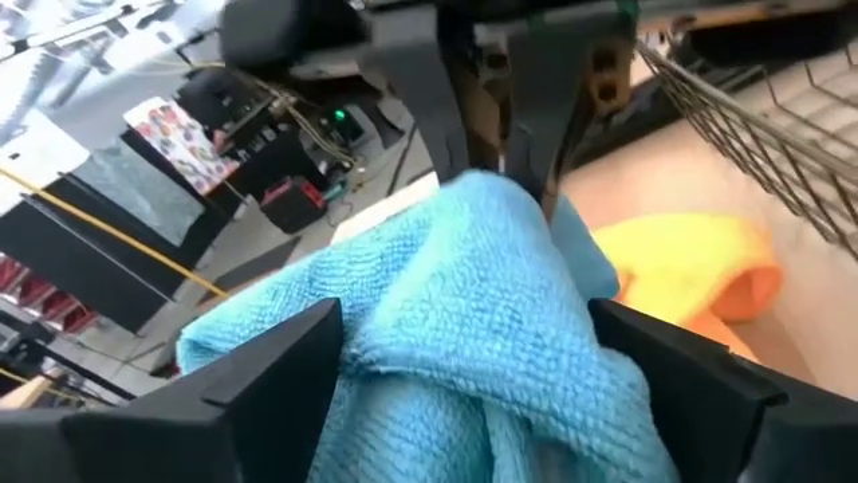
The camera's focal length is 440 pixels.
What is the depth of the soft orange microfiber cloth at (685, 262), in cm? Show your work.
Physical size ≈ 10.7 cm
Edges: (606, 228), (772, 301)
Size in the image = √((772 − 606)² + (301 − 228)²) = 181 px
Distance from the camera = focal length × physical size / size in the image = 440 × 10.7 / 181 = 26.0 cm
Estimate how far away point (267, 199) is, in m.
3.72
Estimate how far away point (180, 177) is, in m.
4.32
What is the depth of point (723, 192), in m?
0.30
